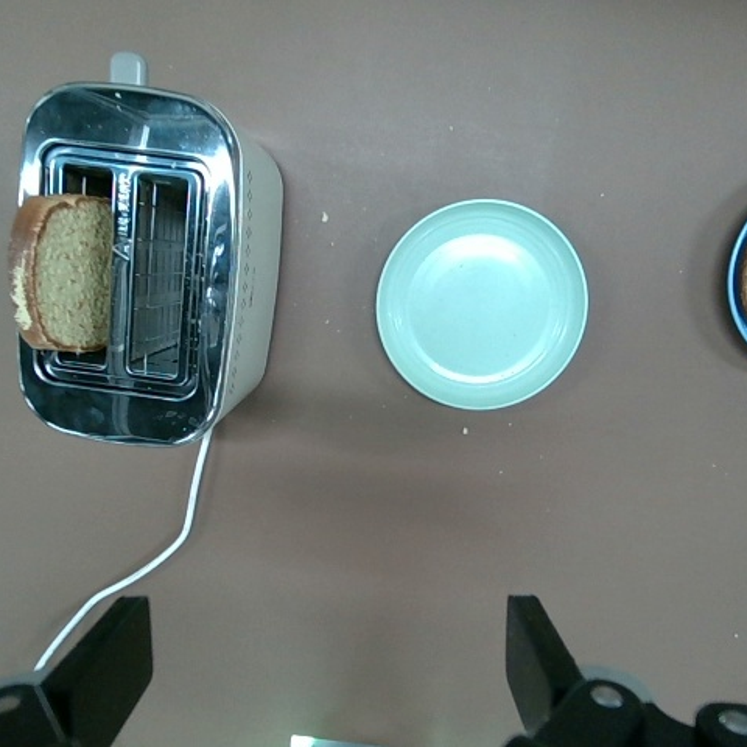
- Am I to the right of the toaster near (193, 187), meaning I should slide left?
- yep
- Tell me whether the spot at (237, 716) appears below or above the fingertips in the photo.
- below
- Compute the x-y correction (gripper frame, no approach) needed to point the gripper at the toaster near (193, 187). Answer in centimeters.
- left 10.8cm and up 17.0cm
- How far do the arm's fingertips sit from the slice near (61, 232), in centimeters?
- 33.1cm
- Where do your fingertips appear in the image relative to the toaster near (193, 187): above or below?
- below
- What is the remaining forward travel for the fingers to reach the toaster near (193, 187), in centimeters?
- 25.5cm
